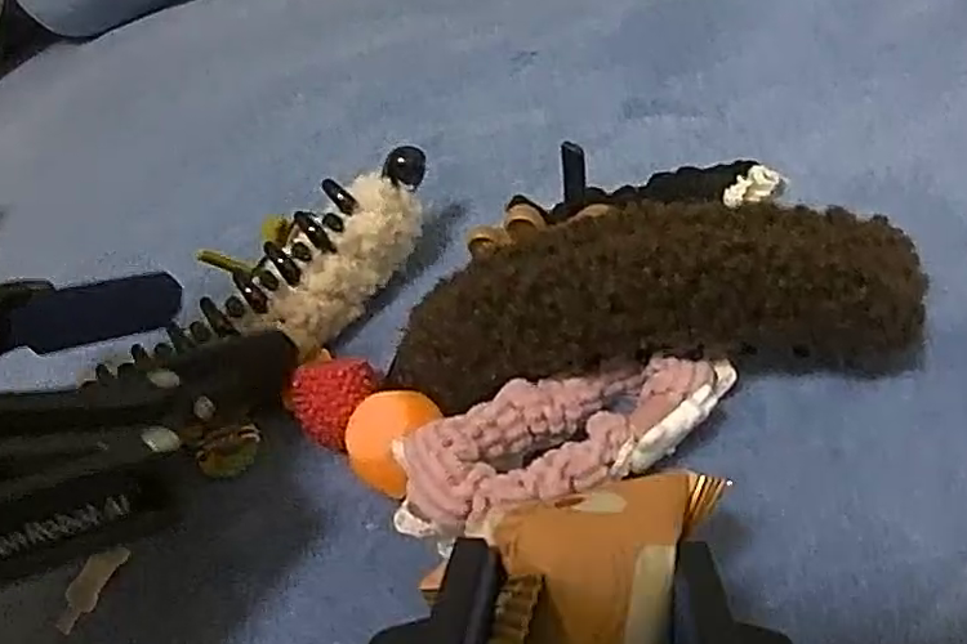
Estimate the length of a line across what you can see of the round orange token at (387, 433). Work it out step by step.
Actual span: about 2.4 cm
Edges: (365, 480), (409, 390)
Apparent span = sqrt((409 - 365)^2 + (480 - 390)^2) = 100 px
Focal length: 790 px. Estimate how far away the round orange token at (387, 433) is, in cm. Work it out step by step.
Depth = focal length * actual span / apparent span = 790 * 2.4 / 100 = 19.0 cm
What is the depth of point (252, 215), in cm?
28.6
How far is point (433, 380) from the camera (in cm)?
18.6
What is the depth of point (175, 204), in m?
0.312
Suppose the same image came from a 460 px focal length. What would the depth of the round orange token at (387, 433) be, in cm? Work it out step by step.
Depth = focal length * actual span / apparent span = 460 * 2.4 / 100 = 11.0 cm
